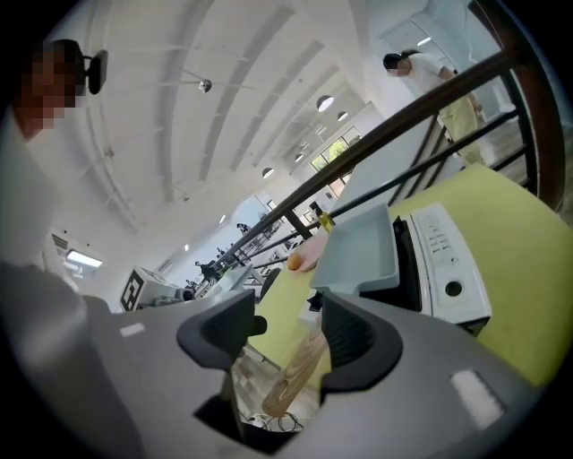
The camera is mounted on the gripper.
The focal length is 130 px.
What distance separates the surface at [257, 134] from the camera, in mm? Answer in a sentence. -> The depth of the surface at [257, 134] is 4380mm.
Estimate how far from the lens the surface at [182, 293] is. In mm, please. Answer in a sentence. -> Seen from the camera, the surface at [182, 293] lies at a depth of 156mm.
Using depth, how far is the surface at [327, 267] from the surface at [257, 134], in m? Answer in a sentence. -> The straight-line distance between the surface at [327, 267] and the surface at [257, 134] is 5.511m.
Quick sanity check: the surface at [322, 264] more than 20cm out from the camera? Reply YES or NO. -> YES.
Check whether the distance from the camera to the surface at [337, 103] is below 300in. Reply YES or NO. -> YES.
